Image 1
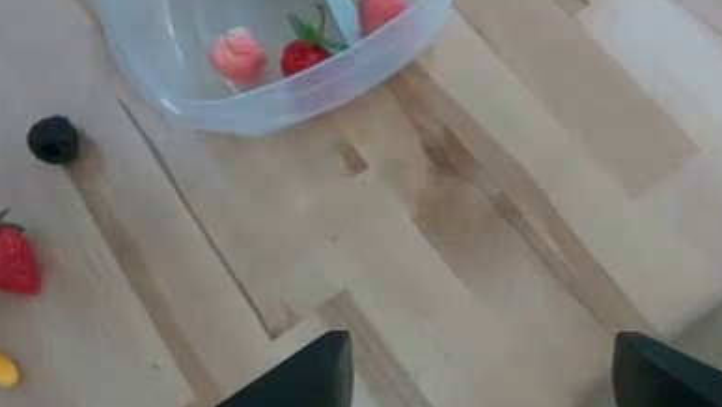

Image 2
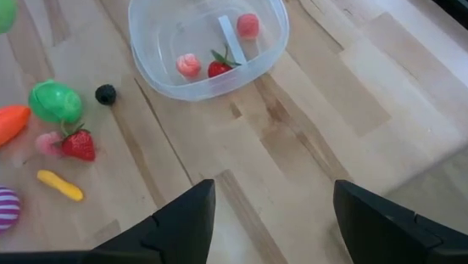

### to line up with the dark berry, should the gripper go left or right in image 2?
left

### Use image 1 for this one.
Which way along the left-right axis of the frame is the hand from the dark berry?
right

